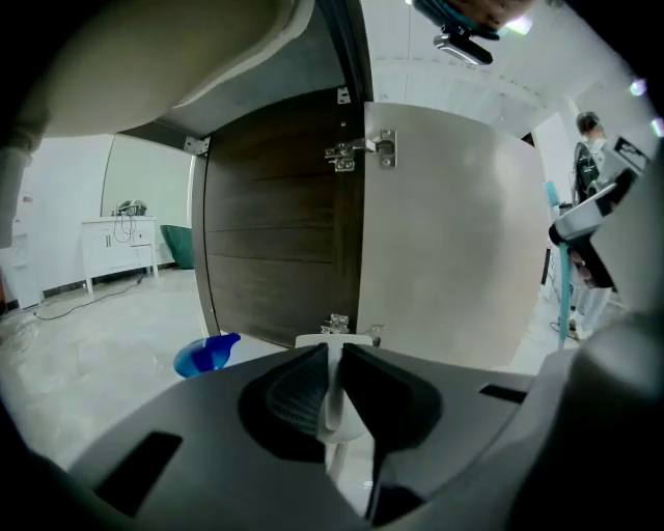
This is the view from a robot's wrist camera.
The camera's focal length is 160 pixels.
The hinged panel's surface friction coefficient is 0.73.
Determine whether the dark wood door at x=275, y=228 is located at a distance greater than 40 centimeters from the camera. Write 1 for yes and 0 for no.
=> 0
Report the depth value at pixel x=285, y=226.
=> 26.5 centimeters
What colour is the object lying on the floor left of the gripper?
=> Blue
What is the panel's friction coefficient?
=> The panel's surface friction coefficient is 0.73.
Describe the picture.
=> A gripper points at a cabinet with metal hinges in a bright white room, with a blue object on the floor, a white dresser on the left and a person in the background on the right.
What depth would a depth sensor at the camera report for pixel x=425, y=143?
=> 16.8 centimeters
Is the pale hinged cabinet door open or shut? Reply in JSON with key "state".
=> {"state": "open"}
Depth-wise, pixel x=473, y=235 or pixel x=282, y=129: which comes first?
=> pixel x=473, y=235
